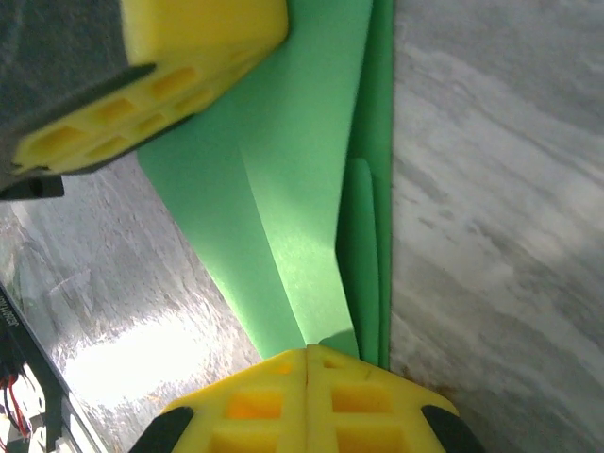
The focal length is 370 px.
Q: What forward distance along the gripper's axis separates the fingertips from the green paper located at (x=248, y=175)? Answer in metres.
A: 0.023m
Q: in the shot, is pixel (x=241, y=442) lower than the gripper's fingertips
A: yes
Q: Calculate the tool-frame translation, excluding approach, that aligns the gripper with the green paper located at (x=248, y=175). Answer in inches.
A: 0.6in left; 1.7in up
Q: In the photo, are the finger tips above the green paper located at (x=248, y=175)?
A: no
